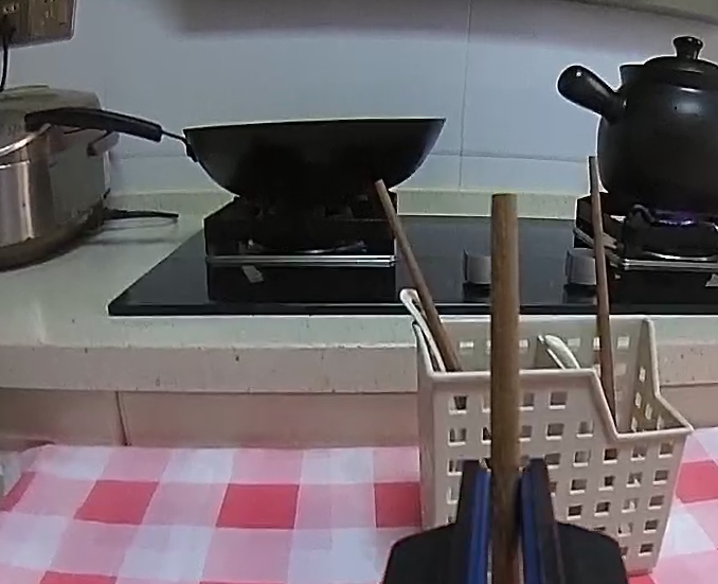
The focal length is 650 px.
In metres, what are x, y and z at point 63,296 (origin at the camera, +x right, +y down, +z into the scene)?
(-0.306, 0.001, 0.622)

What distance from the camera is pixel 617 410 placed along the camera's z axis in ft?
1.276

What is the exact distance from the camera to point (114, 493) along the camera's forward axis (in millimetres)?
462

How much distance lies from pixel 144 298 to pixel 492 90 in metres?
0.672

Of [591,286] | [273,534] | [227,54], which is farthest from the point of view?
[227,54]

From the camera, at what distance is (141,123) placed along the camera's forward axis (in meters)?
0.719

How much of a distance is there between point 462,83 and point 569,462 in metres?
0.804

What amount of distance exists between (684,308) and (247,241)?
0.457 metres

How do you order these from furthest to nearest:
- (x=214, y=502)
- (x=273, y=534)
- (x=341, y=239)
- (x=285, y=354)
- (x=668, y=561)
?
(x=341, y=239) → (x=285, y=354) → (x=214, y=502) → (x=273, y=534) → (x=668, y=561)

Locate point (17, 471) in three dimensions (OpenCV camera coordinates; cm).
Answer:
(-32.5, 15.6, 53.3)

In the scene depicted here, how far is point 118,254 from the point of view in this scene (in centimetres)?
79.4

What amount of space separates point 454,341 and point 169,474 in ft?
0.853

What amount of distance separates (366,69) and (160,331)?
633mm

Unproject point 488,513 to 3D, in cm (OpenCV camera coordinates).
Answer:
(2.1, 3.7, 10.4)

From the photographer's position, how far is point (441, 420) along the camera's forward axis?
0.312 metres

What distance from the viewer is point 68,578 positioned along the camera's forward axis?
36.6 centimetres

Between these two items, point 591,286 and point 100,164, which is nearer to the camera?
point 591,286

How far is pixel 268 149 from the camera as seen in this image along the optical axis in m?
0.652

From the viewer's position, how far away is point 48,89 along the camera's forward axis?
0.828 m

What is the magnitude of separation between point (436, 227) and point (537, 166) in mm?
258

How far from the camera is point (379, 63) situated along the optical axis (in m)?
0.997

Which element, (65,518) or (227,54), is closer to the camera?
(65,518)

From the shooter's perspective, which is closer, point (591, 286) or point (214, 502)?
point (214, 502)
